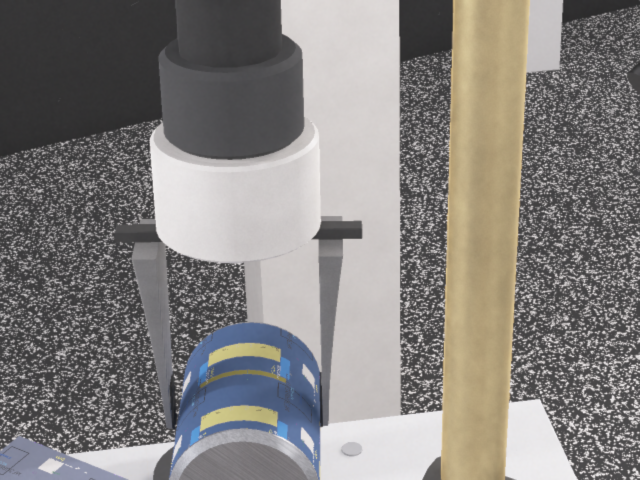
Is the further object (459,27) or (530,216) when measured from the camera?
(530,216)

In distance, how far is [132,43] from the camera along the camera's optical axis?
11.862 ft

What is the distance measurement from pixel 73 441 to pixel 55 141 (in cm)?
112.2

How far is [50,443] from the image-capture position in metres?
2.682

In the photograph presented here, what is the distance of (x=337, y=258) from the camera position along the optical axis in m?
0.756

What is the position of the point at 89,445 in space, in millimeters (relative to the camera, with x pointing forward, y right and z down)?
(2675, -385, 343)

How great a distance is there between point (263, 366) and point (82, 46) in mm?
2834

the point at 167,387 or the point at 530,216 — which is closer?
the point at 167,387

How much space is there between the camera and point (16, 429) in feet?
8.918

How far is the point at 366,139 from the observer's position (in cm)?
232.7

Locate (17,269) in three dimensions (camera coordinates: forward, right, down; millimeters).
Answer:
(3170, -598, 58)

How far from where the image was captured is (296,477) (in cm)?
77.2

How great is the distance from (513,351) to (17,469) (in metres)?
1.720

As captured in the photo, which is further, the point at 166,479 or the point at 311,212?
the point at 166,479

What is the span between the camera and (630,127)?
3.630m

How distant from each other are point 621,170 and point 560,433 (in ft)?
3.121

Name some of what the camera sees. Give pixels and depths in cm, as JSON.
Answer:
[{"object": "can", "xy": [249, 408], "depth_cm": 78.1}]

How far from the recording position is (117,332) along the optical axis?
296.6 cm
